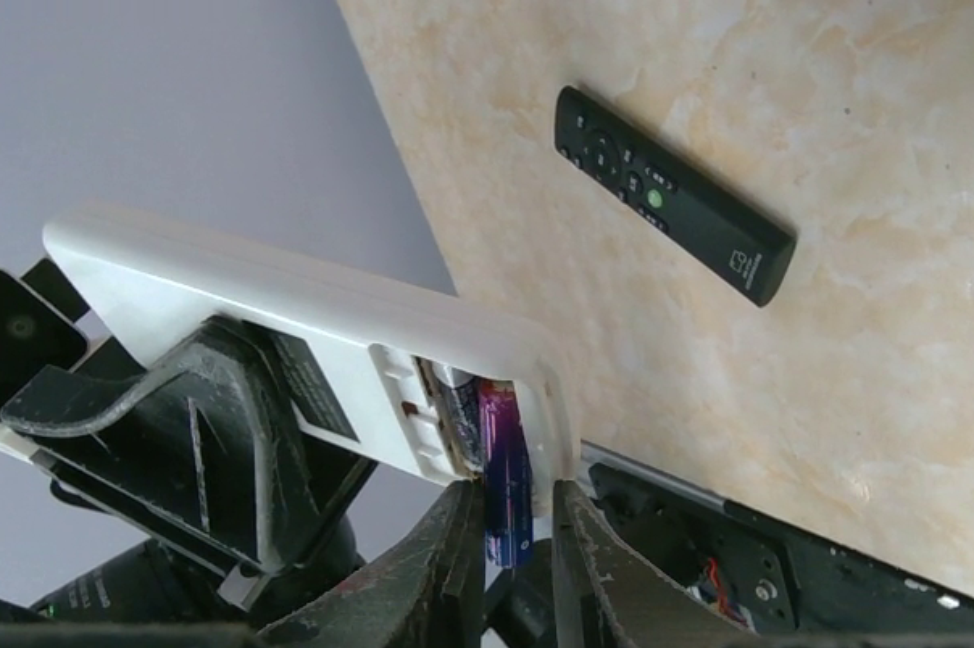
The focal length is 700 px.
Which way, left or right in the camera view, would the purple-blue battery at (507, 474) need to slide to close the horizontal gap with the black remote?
right

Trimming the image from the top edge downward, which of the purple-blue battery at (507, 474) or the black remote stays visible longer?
the purple-blue battery

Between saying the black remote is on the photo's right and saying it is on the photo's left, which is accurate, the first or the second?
the first

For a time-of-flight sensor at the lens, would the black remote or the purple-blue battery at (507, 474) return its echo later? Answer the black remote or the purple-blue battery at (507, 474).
the black remote

